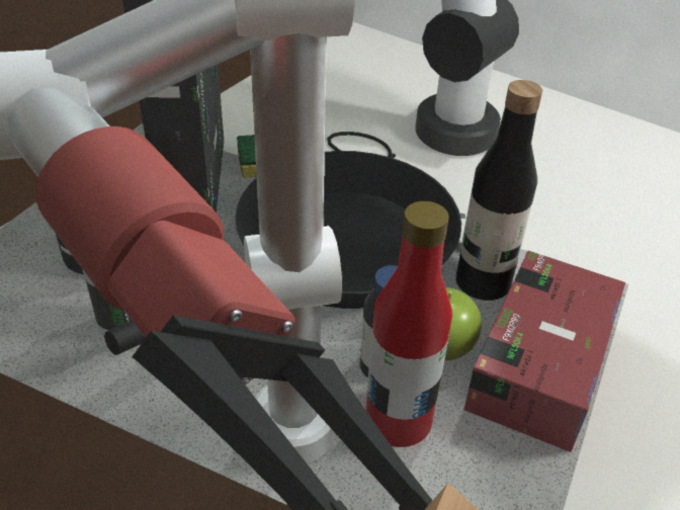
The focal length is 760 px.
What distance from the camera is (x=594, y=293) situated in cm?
70.7

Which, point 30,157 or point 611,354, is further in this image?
point 611,354

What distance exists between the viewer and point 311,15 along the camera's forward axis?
38.2 centimetres

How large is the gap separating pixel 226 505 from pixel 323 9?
3.818 feet

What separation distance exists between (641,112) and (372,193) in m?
0.438

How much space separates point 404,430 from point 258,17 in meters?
0.378

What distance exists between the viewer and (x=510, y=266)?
0.757 meters

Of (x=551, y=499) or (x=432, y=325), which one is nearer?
(x=432, y=325)

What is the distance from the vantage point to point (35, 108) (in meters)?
0.370

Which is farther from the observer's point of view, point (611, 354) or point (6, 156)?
point (611, 354)

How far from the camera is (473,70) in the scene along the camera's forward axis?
892 millimetres

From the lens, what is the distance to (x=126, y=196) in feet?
1.041

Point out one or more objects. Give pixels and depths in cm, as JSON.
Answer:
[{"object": "bottle", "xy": [501, 199], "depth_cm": 69.5}, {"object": "box", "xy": [545, 350], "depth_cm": 65.2}]

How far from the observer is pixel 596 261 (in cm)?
83.3

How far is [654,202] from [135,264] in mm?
773

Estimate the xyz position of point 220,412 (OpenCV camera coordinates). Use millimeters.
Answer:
(-38, 50, 244)

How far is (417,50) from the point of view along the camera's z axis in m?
1.194

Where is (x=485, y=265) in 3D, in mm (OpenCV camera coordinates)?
(145, 11, 751)
